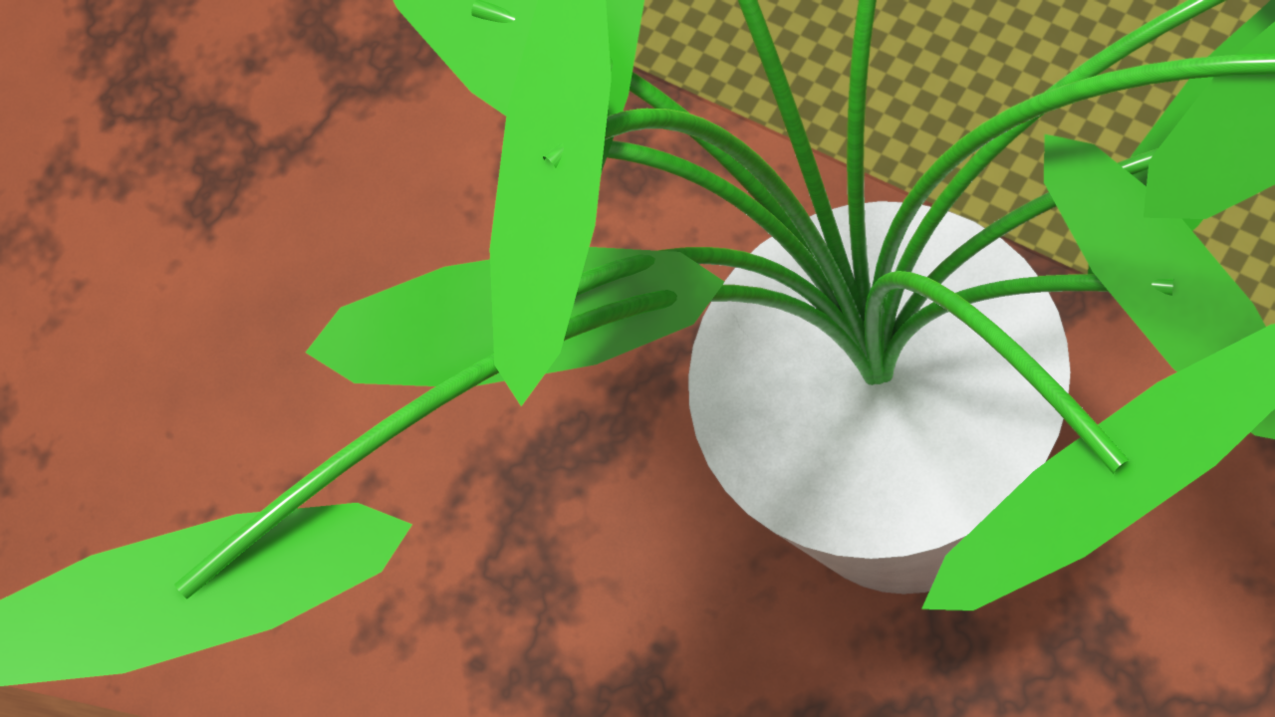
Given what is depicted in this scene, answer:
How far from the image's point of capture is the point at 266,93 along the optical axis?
2.604ft

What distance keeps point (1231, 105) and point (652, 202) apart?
34.3 centimetres

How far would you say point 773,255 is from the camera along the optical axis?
627 millimetres

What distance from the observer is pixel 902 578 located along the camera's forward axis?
25.12 inches

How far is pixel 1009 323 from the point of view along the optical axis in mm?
605

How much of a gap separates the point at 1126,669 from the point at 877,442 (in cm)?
12.2

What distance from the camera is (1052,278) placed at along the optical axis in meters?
0.522

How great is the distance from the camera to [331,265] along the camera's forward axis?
0.763m

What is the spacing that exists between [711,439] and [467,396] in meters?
0.146

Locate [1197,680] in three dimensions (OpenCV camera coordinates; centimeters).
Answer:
(16.6, 9.5, 65.3)

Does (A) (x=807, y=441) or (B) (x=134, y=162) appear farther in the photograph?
(B) (x=134, y=162)

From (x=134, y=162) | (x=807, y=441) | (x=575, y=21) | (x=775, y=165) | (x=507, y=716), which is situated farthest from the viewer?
(x=134, y=162)

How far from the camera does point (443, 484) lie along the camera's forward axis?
725mm

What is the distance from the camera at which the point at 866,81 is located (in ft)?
1.621

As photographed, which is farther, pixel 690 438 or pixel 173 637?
pixel 690 438

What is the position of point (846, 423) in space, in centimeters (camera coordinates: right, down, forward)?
(5.7, 1.8, 60.4)

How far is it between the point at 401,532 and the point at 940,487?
0.201 m

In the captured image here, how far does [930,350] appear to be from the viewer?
607 mm

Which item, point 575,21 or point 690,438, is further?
point 690,438

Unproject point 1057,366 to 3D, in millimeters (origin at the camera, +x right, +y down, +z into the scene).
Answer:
(114, 2, 598)

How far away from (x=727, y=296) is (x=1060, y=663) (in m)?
0.222

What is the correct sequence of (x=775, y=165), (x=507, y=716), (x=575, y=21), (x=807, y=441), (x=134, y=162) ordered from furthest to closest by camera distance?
(x=134, y=162)
(x=775, y=165)
(x=507, y=716)
(x=807, y=441)
(x=575, y=21)

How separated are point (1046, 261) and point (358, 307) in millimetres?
312
